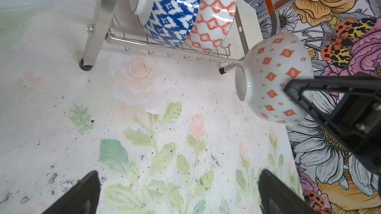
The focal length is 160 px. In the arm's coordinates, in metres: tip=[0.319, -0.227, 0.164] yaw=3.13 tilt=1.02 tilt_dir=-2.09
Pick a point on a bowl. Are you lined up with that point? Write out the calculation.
Bowl: pixel (272, 79)
Spot straight below the gripper: (104, 169)
Error right in the picture ≈ 0.118 m
Error up in the picture ≈ 0.086 m
Picture right, in the arm's axes = (cos(yaw), sin(yaw)) = (cos(3.13), sin(3.13)) = (-1.000, 0.012)
Picture up, in the arm's axes = (-sin(yaw), cos(yaw)) = (-0.012, -1.000)
Move = error right · picture right + error up · picture up = 0.118 · (-1.000, 0.012) + 0.086 · (-0.012, -1.000) = (-0.119, -0.085) m
Target = tip + move = (0.319, -0.227) + (-0.119, -0.085) = (0.200, -0.312) m
Length of the move = √((-0.119)² + (-0.085)²) = 0.146 m
Lined up (within 0.02 m)? 0.146 ≥ 0.02, so no
